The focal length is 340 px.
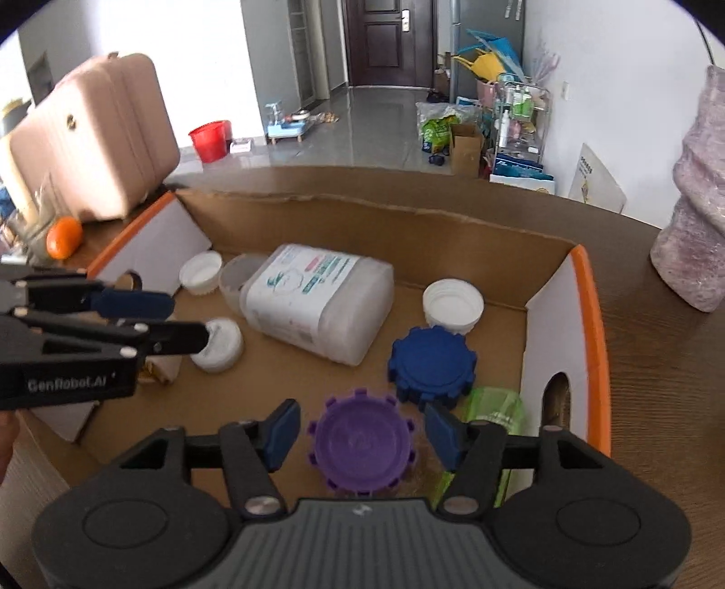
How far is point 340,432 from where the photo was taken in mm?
141

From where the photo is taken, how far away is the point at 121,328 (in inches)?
4.90

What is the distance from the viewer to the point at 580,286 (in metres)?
0.157

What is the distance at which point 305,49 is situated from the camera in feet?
8.210

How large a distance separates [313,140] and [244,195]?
2569 mm

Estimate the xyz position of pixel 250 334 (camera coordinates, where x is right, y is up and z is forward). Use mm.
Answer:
(-80, -5, 228)

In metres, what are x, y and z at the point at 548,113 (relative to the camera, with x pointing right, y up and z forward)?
(0.919, 1.072, 1.246)

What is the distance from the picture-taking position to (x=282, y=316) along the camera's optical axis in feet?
0.623

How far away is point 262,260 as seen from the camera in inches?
9.55

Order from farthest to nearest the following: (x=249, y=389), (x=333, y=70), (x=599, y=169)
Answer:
(x=333, y=70) → (x=599, y=169) → (x=249, y=389)

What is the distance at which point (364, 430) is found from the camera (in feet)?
0.463

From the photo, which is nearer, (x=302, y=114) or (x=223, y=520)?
(x=223, y=520)

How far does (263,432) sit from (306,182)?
1.132 feet

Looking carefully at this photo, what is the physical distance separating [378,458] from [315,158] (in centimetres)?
237.7

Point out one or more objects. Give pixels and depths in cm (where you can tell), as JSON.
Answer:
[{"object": "blue toothed cap", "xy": [430, 362], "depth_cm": 18.8}, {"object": "purple toothed cap", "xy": [362, 446], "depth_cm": 13.8}, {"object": "orange-edged cardboard box", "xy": [588, 316], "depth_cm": 14.1}, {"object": "orange", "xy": [62, 236]}, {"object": "pink suitcase", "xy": [95, 132]}, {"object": "white round disc", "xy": [220, 343], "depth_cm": 21.0}]

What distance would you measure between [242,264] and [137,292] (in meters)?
0.088

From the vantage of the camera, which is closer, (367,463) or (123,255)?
(367,463)

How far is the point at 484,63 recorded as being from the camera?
5.167 feet
